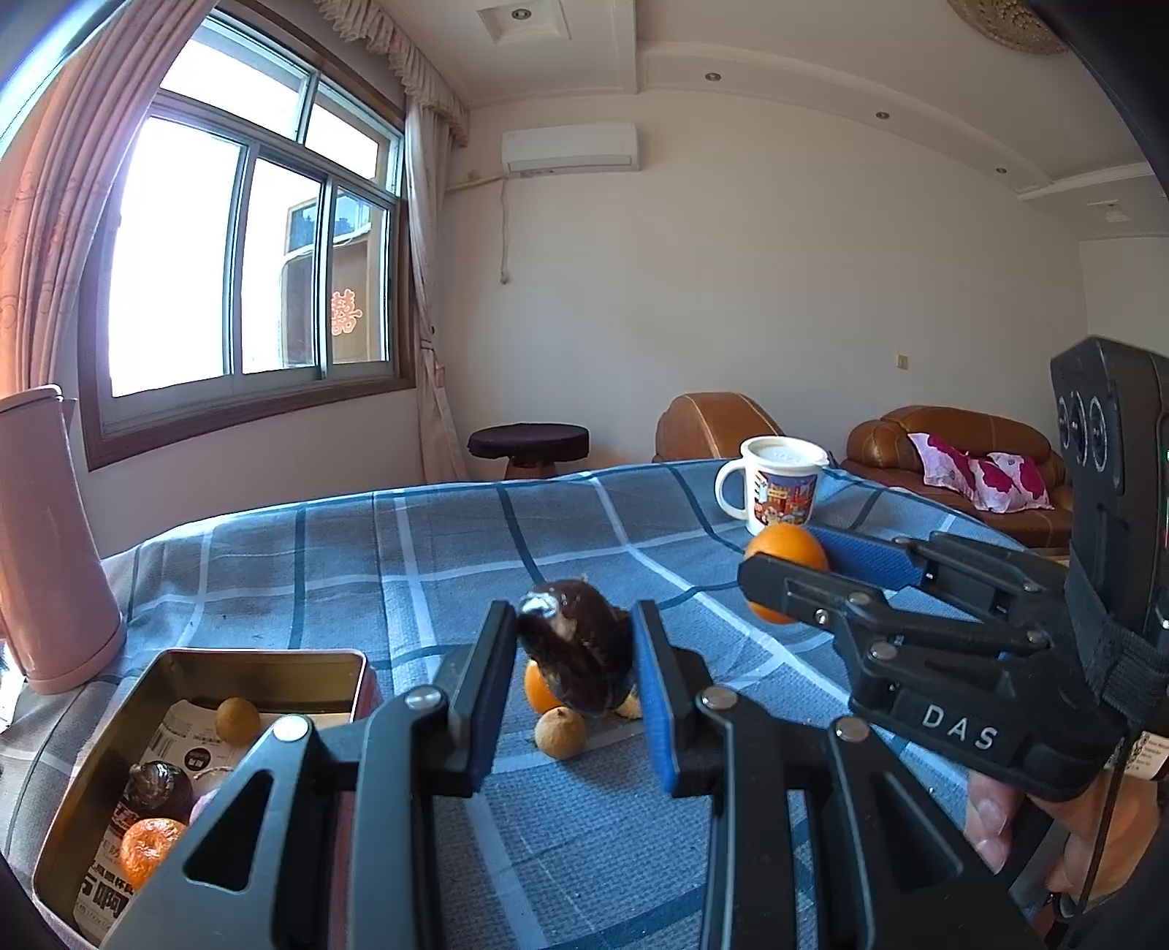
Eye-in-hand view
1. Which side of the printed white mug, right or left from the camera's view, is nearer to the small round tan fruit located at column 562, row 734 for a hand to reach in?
Left.
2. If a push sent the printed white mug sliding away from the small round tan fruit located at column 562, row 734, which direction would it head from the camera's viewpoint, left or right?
Right.
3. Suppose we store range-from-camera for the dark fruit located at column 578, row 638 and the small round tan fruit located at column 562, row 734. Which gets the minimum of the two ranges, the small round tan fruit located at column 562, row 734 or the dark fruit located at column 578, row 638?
The dark fruit.
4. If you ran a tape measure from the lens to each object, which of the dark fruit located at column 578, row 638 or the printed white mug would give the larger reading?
The printed white mug.
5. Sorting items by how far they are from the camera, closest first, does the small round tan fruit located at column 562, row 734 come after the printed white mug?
No.
